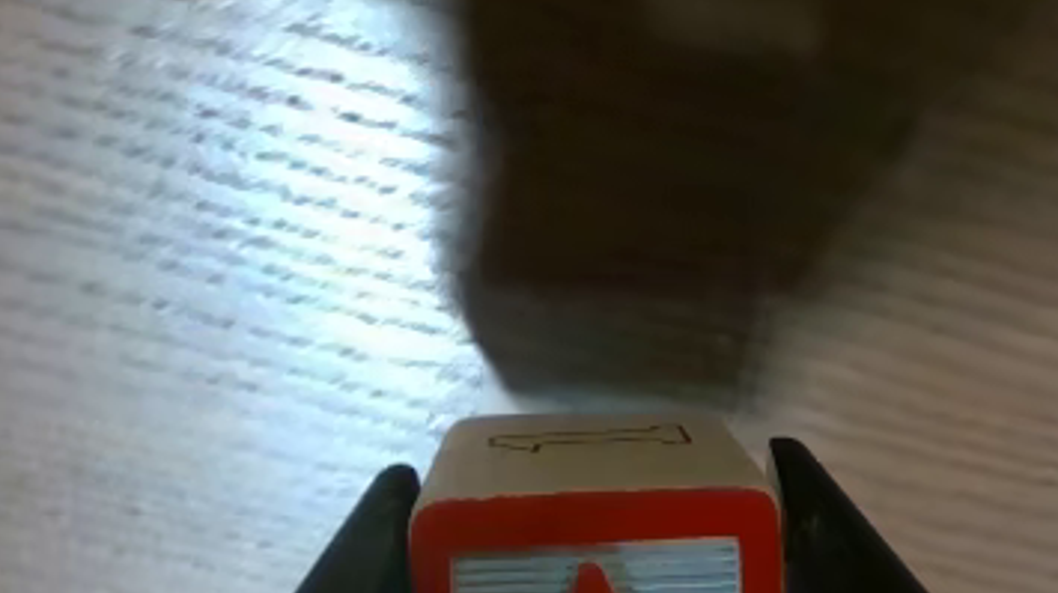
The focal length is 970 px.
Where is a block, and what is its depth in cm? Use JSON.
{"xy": [594, 546], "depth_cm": 7.5}
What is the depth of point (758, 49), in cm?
9.2
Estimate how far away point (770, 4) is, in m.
0.090
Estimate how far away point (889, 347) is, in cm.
11.1
